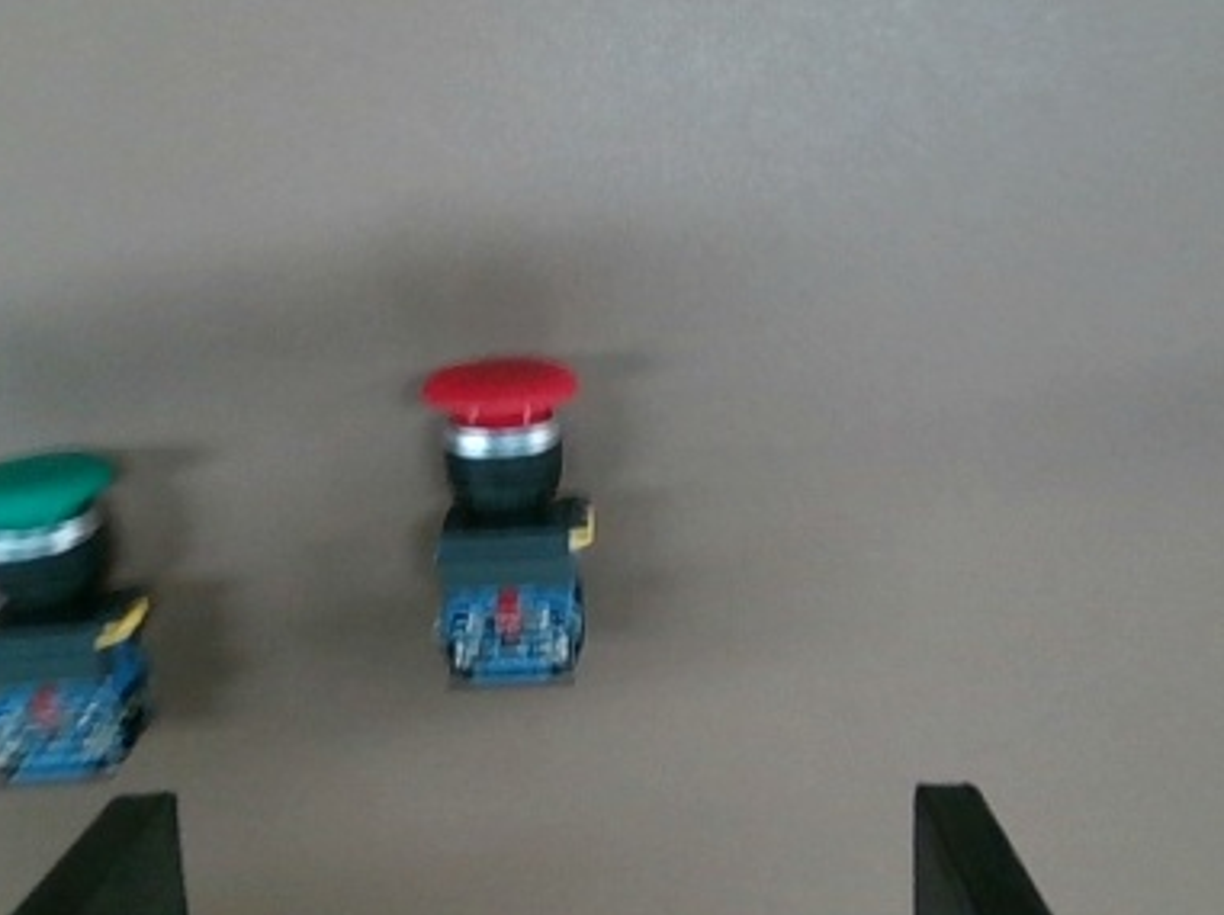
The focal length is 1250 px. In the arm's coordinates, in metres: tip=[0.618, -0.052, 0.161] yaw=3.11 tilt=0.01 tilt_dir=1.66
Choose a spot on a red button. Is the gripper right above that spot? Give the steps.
Red button: at (505, 518)
Spot straight below the gripper: (581, 512)
Error right in the image ≈ -0.019 m
Error up in the image ≈ -0.001 m
Image right, in the arm's axes = (cos(yaw), sin(yaw)) = (cos(3.11), sin(3.11)) = (-1.000, 0.032)
Image up, in the arm's axes = (-sin(yaw), cos(yaw)) = (-0.032, -1.000)
Move = error right × image right + error up × image up = -0.019 × (-1.000, 0.032) + (-0.001) × (-0.032, -1.000) = (0.019, 0.000) m
Target = tip + move = (0.618, -0.052) + (0.019, 0.000) = (0.637, -0.052) m
Distance to move = √(0.019² + 0.000²) = 0.019 m
Lined up (within 0.02 m)? 0.019 < 0.02, so yes
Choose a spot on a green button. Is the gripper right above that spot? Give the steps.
Green button: at (46, 618)
Spot straight below the gripper: (581, 512)
Error right in the image ≈ -0.137 m
Error up in the image ≈ -0.024 m
Image right, in the arm's axes = (cos(yaw), sin(yaw)) = (cos(3.11), sin(3.11)) = (-1.000, 0.032)
Image up, in the arm's axes = (-sin(yaw), cos(yaw)) = (-0.032, -1.000)
Move = error right × image right + error up × image up = -0.137 × (-1.000, 0.032) + (-0.024) × (-0.032, -1.000) = (0.138, 0.020) m
Target = tip + move = (0.618, -0.052) + (0.138, 0.020) = (0.756, -0.032) m
Distance to move = √(0.138² + 0.020²) = 0.139 m
Lined up (within 0.02 m)? 0.139 ≥ 0.02, so no
